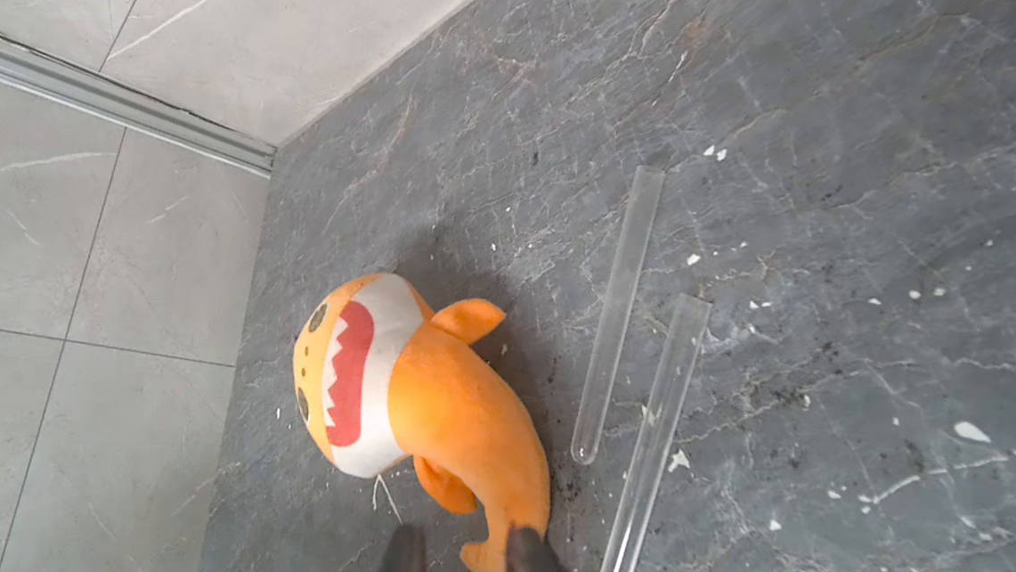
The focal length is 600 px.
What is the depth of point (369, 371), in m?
0.352
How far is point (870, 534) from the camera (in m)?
0.216
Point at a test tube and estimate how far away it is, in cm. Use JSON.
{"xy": [687, 327], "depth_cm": 28.2}
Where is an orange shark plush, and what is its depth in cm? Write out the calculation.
Location: (396, 390)
Opposite edges: (316, 308), (549, 490)
Size in the image = √((549 - 316)² + (490 - 308)²) = 296 px
Physical size ≈ 18.2 cm
Depth = focal length · physical size / size in the image = 600 · 18.2 / 296 = 36.9 cm
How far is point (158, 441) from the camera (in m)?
0.723
